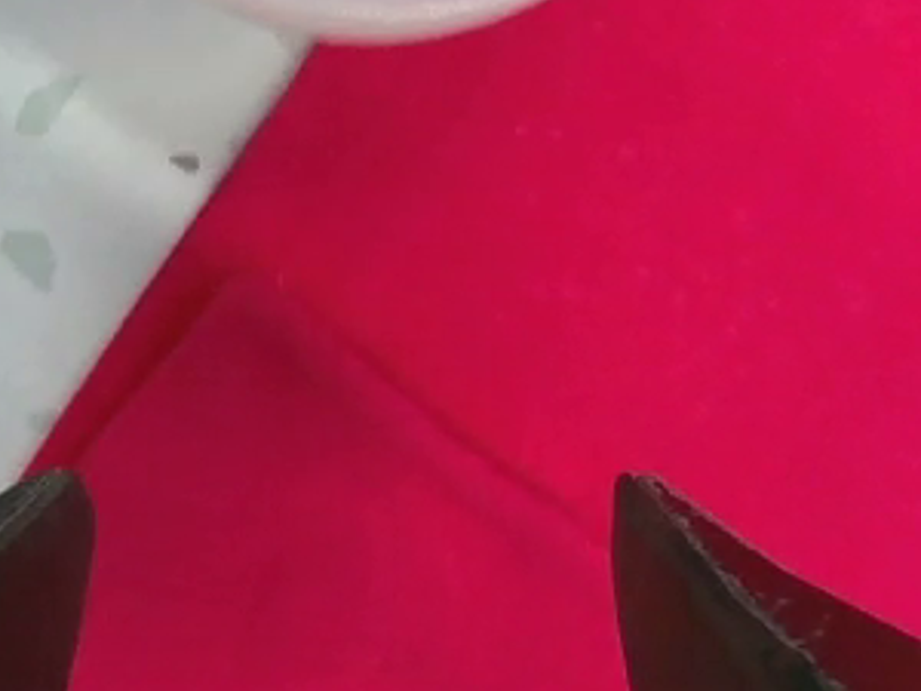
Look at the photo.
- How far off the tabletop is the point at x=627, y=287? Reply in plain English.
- Measured up from the tabletop, the point at x=627, y=287 is at 0.0 in.
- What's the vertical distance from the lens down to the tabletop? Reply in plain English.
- The lens's height over the tabletop is 8.5 in.
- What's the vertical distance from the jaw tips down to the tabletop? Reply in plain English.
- To bring its tips level with the tabletop, the hand must descend 2.9 in.
